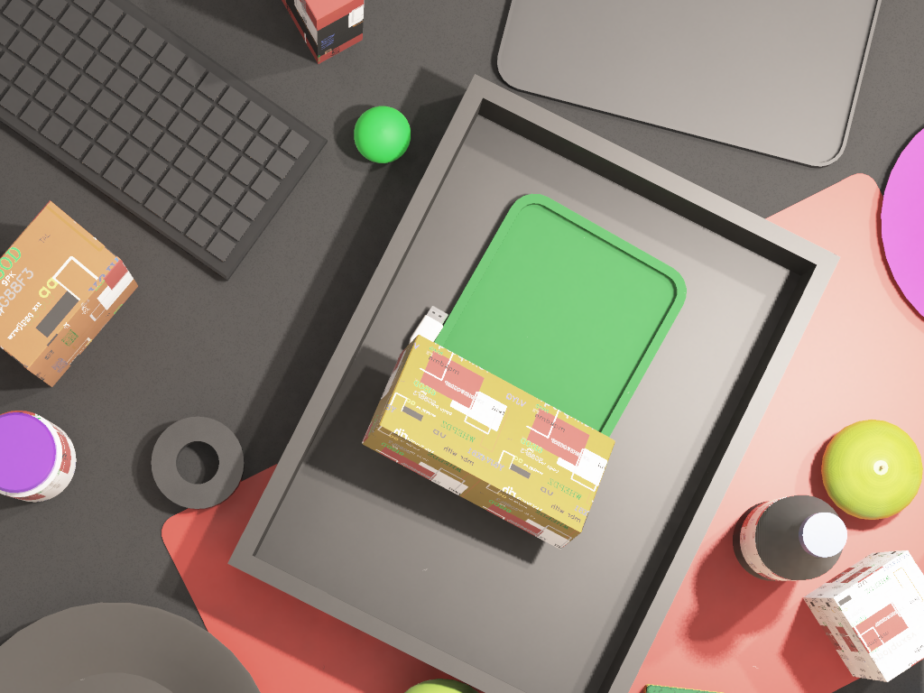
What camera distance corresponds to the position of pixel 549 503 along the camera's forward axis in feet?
6.65

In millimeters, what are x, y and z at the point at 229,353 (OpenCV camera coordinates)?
(-175, 5, 2112)

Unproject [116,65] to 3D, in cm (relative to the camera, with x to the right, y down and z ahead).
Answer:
(-25.9, -21.1, 211.3)

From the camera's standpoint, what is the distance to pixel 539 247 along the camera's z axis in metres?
2.12

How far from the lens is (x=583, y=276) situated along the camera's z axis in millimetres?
2122

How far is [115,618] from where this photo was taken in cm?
207.3

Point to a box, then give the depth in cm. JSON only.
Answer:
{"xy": [57, 293], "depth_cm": 194.0}

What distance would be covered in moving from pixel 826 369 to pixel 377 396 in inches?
13.42

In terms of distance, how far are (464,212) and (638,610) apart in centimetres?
32.6

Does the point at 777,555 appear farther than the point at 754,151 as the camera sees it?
No

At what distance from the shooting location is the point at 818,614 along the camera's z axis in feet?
6.85

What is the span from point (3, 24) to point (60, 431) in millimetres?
314

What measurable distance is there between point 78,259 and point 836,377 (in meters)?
0.58

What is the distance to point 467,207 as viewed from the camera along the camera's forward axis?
6.973 feet

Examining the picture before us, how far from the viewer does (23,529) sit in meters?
2.09

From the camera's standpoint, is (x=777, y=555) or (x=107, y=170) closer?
(x=777, y=555)

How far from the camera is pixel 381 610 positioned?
6.877 ft

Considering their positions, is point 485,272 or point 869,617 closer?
point 869,617
